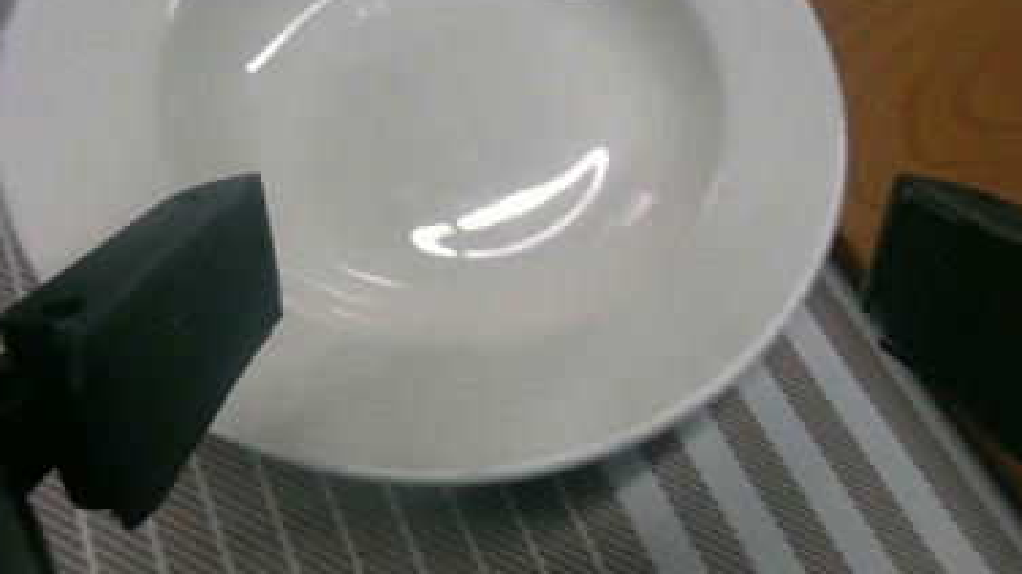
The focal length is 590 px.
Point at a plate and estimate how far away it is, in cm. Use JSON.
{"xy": [474, 167], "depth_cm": 17.4}
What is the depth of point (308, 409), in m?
0.12
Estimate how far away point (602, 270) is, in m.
0.16
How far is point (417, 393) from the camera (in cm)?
12.6
